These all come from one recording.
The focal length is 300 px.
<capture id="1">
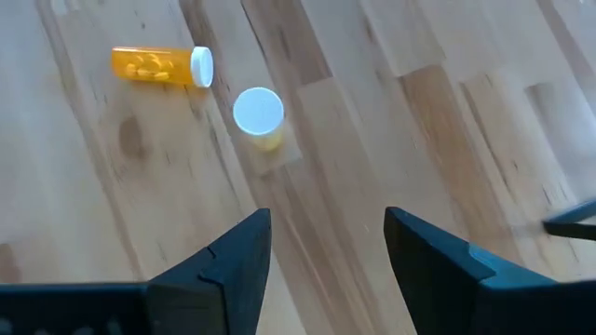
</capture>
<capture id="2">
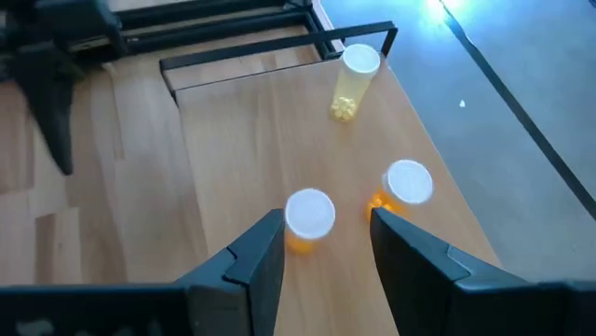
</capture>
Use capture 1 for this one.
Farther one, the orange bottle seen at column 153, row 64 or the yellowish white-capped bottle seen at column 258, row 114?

Of the orange bottle seen at column 153, row 64 and the yellowish white-capped bottle seen at column 258, row 114, the one with the larger depth is the orange bottle.

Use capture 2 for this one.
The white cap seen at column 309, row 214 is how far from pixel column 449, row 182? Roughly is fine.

Measured point to point, pixel column 449, row 182 and the white cap seen at column 309, row 214 are 14 centimetres apart.

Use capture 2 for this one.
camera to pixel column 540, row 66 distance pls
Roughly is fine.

From the lens, pixel column 540, row 66 is about 174 centimetres away.

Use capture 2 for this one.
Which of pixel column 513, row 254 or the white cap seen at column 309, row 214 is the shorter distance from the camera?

Out of pixel column 513, row 254 and the white cap seen at column 309, row 214, closest to the camera is the white cap seen at column 309, row 214.

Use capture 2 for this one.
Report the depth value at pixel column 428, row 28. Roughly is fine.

Pixel column 428, row 28 has a depth from the camera of 178 centimetres.

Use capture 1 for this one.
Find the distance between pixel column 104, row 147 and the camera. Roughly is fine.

From the lens, pixel column 104, row 147 is about 21 centimetres away.

